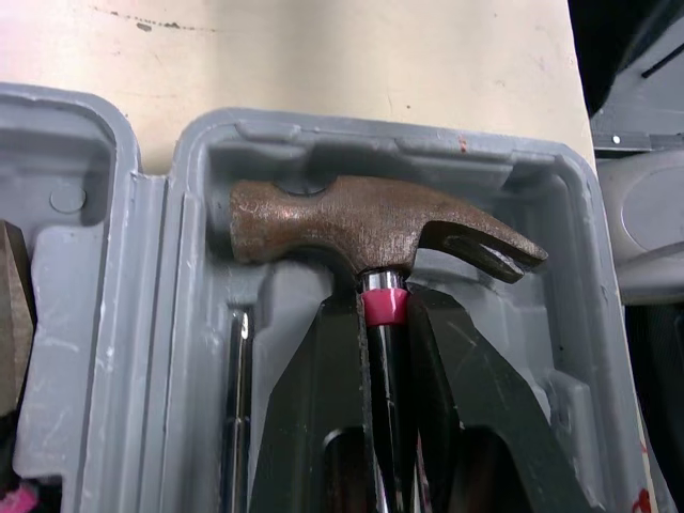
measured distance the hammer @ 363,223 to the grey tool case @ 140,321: 54 millimeters
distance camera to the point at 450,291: 119 millimeters
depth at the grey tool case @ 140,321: 92 millimeters
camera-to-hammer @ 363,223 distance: 97 millimeters
